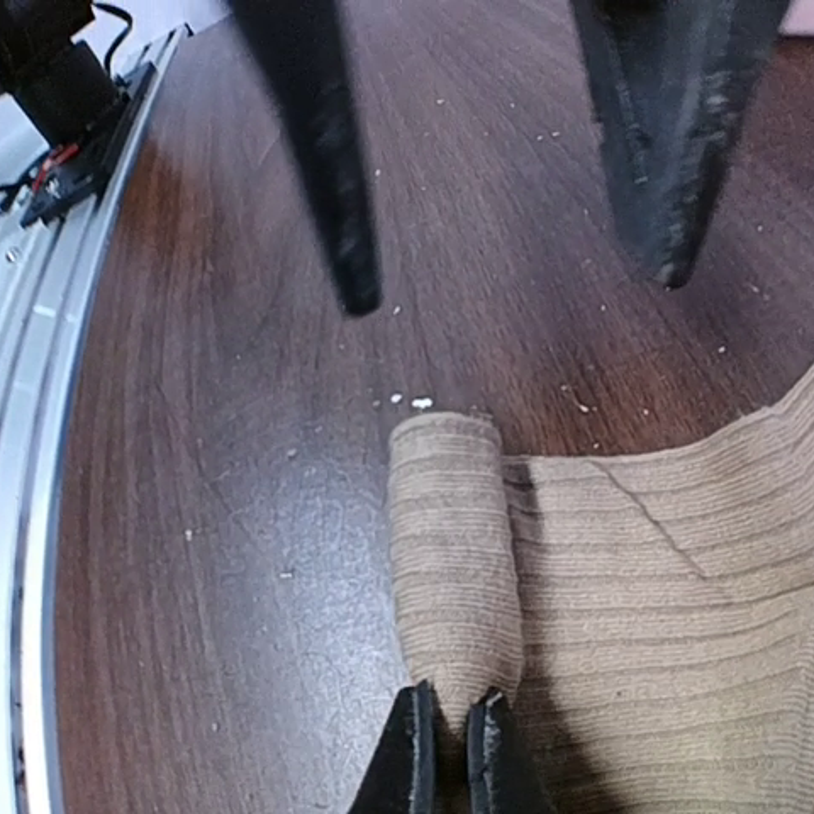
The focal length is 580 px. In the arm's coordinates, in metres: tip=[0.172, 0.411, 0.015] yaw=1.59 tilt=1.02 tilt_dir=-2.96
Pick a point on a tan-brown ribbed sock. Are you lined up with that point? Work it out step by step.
Tan-brown ribbed sock: pixel (738, 611)
Where the gripper would land if lowered straight down: (453, 711)
Gap right in the image: about 0.053 m
Gap up in the image: about 0.014 m
Image right, in the arm's axes = (cos(yaw), sin(yaw)) = (cos(1.59), sin(1.59)) = (-0.019, 1.000)
Image up, in the arm's axes = (-sin(yaw), cos(yaw)) = (-1.000, -0.019)
Move = gap right * image right + gap up * image up = 0.053 * (-0.019, 1.000) + 0.014 * (-1.000, -0.019) = (-0.015, 0.053) m
Goal = tip + move = (0.172, 0.411) + (-0.015, 0.053) = (0.157, 0.464) m
Distance to move = sqrt((-0.015)^2 + 0.053^2) = 0.055 m
Lined up (within 0.02 m)? 0.055 >= 0.02, so no
